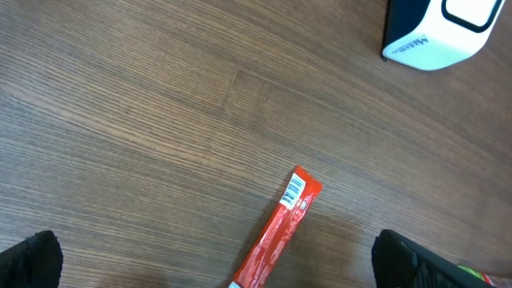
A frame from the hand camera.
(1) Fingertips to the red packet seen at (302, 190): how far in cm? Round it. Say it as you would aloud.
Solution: twenty-three centimetres
